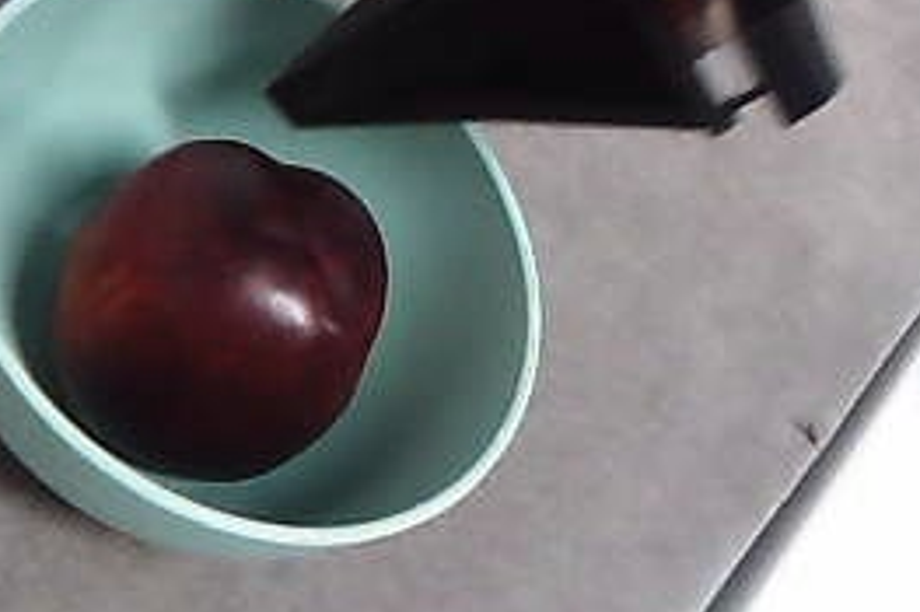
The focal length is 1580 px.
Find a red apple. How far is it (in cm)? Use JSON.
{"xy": [225, 281], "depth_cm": 28.2}
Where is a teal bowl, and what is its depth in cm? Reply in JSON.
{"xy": [131, 54], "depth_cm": 31.6}
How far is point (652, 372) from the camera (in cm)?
40.3
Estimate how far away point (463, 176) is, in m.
0.33
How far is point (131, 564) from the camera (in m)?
0.32
